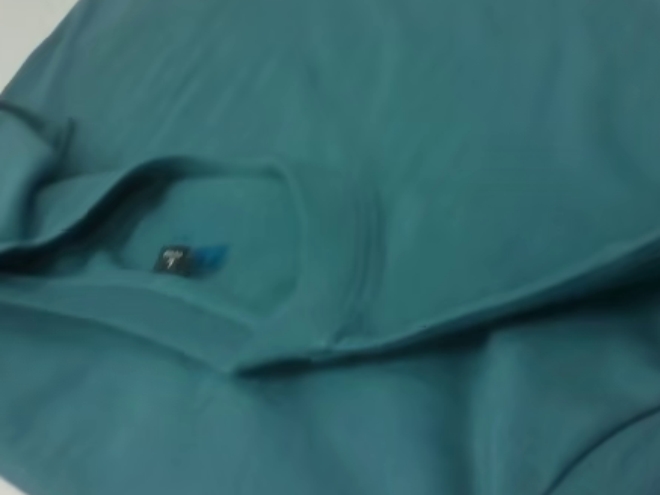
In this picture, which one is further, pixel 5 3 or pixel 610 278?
pixel 5 3

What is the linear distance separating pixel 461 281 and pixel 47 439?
167 mm

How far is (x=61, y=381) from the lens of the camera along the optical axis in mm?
365

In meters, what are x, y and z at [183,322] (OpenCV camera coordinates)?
(-0.057, 0.029, 0.355)

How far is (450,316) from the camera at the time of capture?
28.7cm

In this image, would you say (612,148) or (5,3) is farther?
(5,3)

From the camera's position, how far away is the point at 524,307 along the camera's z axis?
0.920 feet

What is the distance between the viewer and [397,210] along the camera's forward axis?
13.64 inches

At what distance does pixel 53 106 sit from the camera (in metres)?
0.56

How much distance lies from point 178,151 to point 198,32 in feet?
0.36

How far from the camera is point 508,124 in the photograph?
1.136 feet

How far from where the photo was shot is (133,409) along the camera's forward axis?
13.29 inches

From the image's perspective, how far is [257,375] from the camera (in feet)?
1.04

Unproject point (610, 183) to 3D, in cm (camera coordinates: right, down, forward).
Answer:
(9.1, -2.1, 30.4)

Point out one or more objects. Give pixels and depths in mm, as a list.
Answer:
- label (172, 258): 393 mm

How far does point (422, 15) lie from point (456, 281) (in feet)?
0.54
